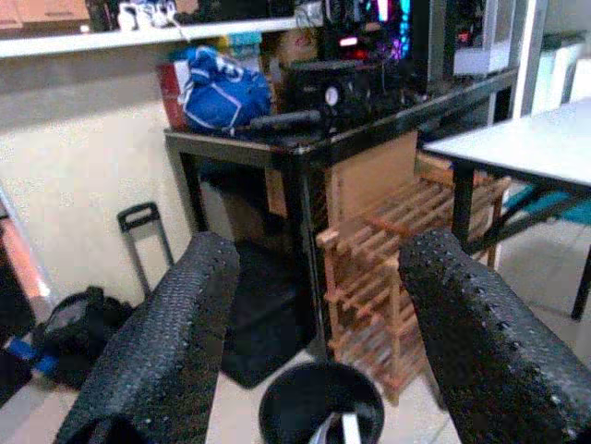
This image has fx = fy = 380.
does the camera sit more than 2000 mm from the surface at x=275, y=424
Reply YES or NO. NO
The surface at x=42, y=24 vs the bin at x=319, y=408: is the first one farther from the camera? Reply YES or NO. YES
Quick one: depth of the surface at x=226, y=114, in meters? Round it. About 1.07 m
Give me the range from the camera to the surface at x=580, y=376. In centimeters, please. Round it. About 6 cm
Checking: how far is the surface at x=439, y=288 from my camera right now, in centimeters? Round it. About 9 cm
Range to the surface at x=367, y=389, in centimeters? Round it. About 80 cm
